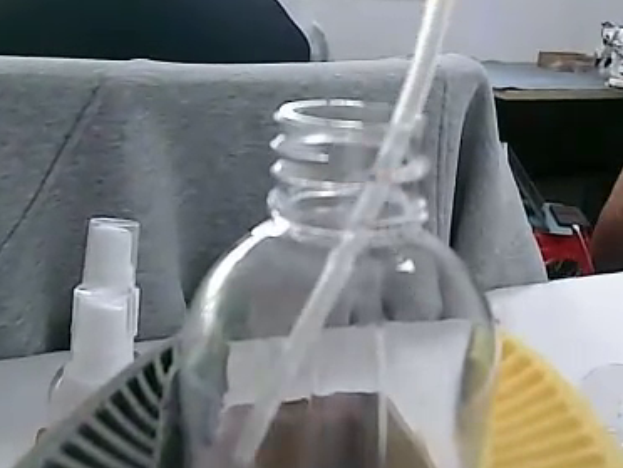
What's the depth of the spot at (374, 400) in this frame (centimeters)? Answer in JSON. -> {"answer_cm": 9.6}
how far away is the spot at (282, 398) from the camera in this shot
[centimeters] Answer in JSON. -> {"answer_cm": 9.6}
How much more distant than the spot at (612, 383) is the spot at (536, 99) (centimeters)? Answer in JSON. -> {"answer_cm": 168.9}
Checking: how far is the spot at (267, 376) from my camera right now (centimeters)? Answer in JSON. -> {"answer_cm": 9.6}
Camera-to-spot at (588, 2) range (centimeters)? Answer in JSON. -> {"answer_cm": 297.1}
